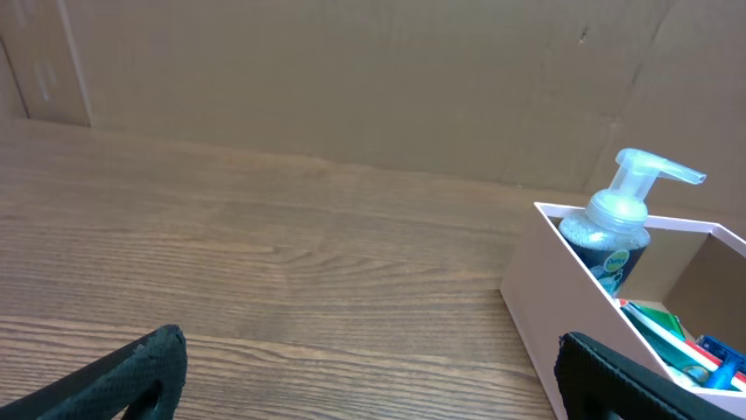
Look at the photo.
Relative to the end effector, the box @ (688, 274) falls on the right.
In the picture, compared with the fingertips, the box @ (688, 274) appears higher.
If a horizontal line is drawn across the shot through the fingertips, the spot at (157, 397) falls below it.
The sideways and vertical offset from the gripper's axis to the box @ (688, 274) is 30.3 cm to the right and 14.2 cm down.
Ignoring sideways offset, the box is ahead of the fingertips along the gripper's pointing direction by 22.8 cm.
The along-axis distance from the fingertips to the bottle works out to 18.8 cm.
